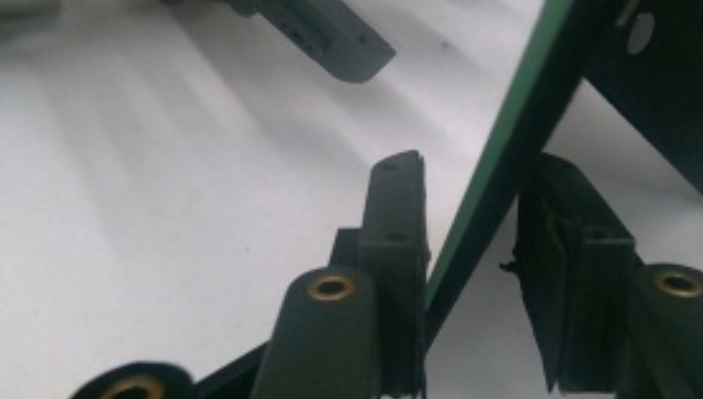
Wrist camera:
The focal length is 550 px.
> Distance of the spot at pixel (120,108) from the lens?
A) 23.9 cm B) 50.6 cm C) 107.2 cm D) 226.8 cm
A)
> What's the depth to the spot at pixel (46,359)?
A) 33.4 cm B) 17.6 cm
B)
> What is the depth value of the spot at pixel (13,321)?
A) 18.5 cm B) 9.7 cm C) 5.1 cm D) 2.7 cm
A)
> I want to know how far the spot at pixel (605,313) is from the camera.
A) 7.3 cm B) 4.9 cm
A)
> Tell me whether the spot at pixel (361,59) is closer to the camera than the spot at pixel (458,382).
A) No B) Yes
A)
